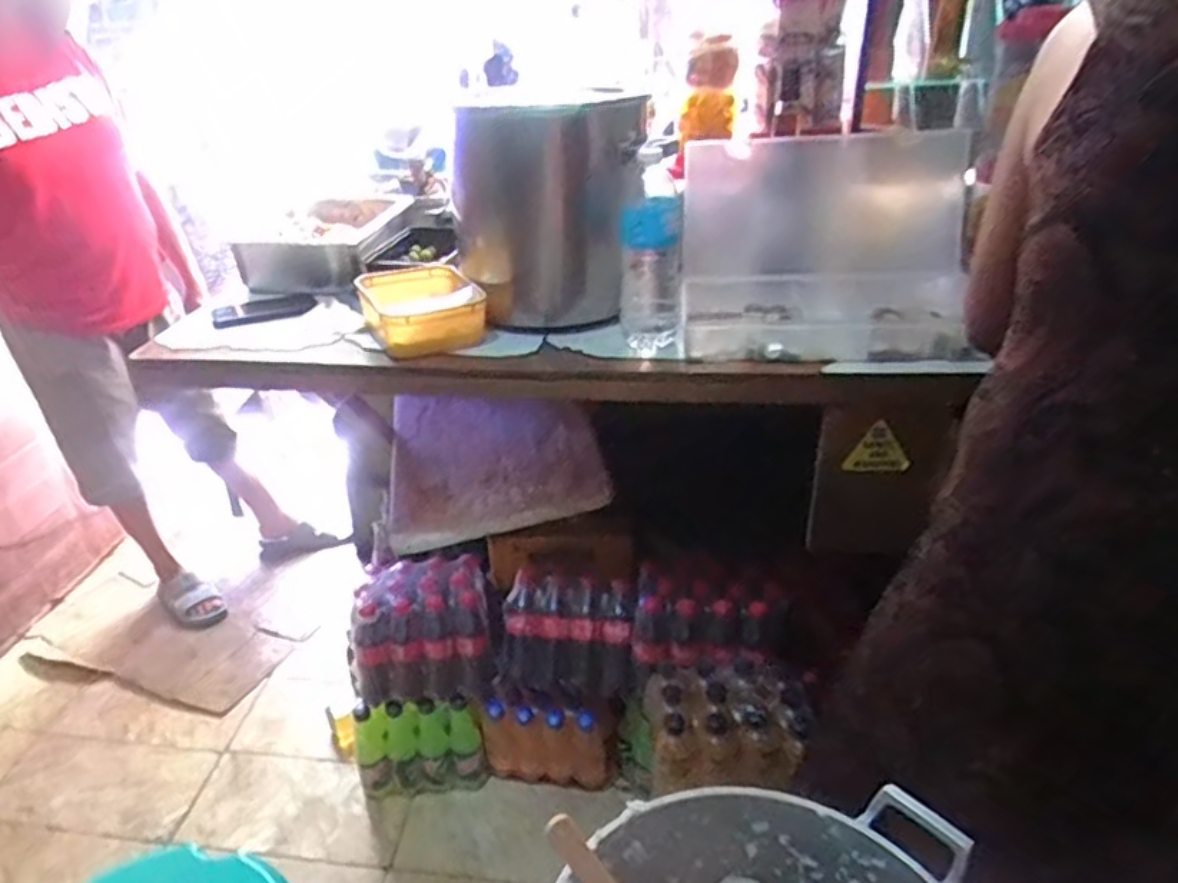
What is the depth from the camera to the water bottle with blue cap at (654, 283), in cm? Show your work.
Opposite edges: (651, 194), (649, 355)
Real size parallel to the image plane ≈ 22.5 cm
Size in the image = √((651 - 649)² + (355 - 194)²) = 161 px
Focal length ≈ 810 px
Distance = focal length · real size / size in the image = 810 · 22.5 / 161 = 113.2 cm
